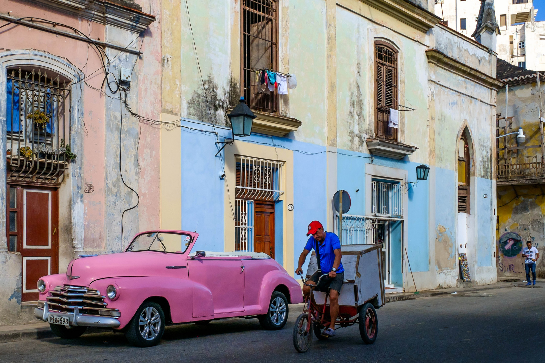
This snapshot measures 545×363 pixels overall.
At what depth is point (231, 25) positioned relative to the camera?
14320 millimetres

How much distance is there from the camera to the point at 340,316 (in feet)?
28.3

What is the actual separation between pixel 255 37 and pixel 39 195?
6.77 m

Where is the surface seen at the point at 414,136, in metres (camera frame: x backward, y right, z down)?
(-20.38, 4.69, -1.47)

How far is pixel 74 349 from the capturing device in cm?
768

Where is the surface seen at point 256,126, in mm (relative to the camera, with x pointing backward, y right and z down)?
(-14609, -378, -1309)

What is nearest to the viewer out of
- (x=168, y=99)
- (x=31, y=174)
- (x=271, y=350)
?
(x=271, y=350)

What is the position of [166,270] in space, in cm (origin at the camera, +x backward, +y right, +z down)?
(-849, -146, 122)

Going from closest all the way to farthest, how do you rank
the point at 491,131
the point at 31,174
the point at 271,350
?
1. the point at 271,350
2. the point at 31,174
3. the point at 491,131

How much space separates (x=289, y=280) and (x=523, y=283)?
17205mm

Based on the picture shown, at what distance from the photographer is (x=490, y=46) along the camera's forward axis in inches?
1004

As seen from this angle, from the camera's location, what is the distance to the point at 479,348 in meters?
8.52

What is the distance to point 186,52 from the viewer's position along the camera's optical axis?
43.3ft

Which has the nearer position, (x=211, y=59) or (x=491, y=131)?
(x=211, y=59)

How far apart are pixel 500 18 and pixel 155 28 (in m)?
60.6

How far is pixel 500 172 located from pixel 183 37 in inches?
795

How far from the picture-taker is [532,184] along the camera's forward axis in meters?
28.1

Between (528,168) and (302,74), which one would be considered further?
(528,168)

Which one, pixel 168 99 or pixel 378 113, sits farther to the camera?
pixel 378 113

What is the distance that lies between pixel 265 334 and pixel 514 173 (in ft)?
71.9

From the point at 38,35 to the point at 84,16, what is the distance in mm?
1039

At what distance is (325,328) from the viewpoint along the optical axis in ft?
27.4

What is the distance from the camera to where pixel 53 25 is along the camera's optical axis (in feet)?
35.9
